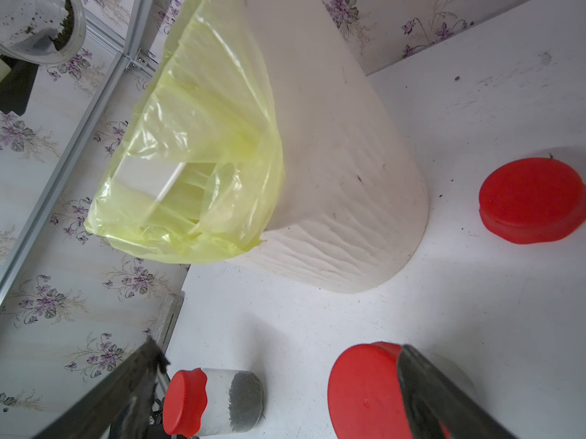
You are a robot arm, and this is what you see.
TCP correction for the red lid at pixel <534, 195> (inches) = right 8.7 / up 0.4
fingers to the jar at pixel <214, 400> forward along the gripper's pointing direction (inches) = 5.0
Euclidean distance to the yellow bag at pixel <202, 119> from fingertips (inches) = 4.1
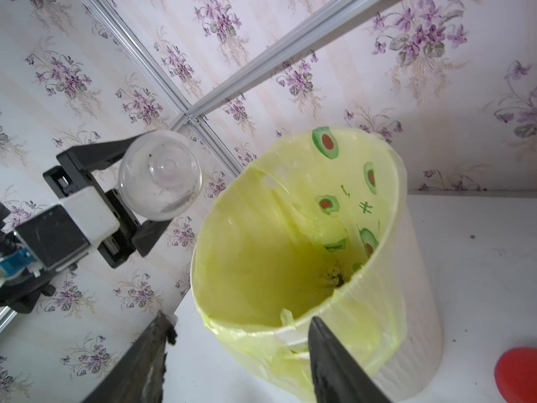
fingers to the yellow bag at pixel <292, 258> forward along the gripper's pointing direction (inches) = 11.0
